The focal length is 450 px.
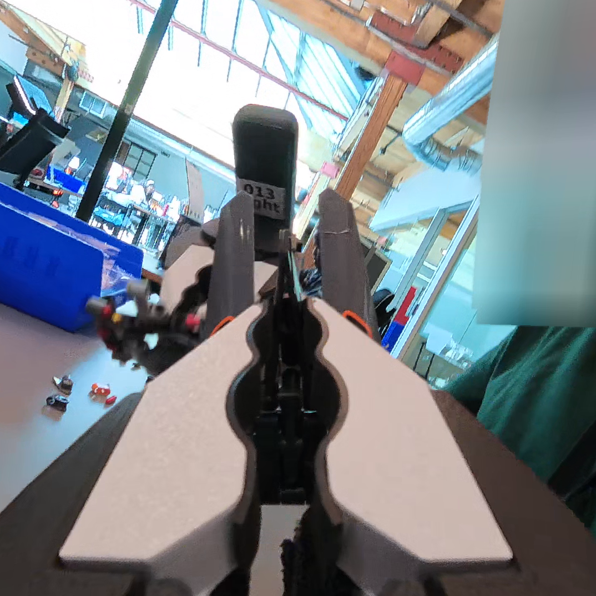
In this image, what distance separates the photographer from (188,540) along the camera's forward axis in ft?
0.200

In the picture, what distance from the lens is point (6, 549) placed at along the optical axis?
0.194 feet

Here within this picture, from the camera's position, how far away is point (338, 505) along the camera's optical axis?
2.63 inches

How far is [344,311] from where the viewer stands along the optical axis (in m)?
0.145

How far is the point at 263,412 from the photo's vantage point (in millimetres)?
128

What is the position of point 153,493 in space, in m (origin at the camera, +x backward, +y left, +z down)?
(-0.068, 0.024, 0.032)

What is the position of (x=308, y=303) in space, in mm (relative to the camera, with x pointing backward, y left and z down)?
(-127, -3, 3)

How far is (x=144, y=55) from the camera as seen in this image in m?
1.602

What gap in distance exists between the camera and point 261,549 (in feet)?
0.914

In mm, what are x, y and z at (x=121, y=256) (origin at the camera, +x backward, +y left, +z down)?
(-682, 268, -58)

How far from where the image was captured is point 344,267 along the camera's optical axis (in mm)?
151

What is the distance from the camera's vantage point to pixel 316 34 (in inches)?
168.32
